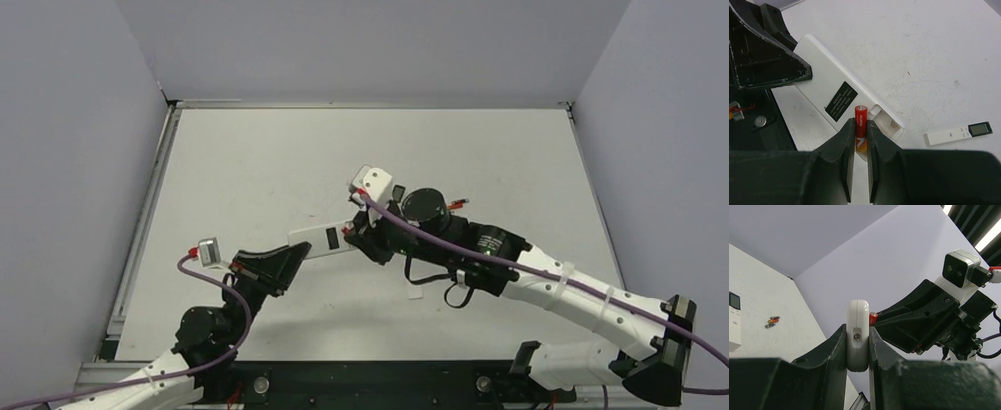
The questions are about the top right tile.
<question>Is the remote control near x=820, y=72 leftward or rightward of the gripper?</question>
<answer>left</answer>
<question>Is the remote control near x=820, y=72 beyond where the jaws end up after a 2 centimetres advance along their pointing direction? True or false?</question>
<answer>True</answer>
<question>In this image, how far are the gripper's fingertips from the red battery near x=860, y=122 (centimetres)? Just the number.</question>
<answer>1.0</answer>
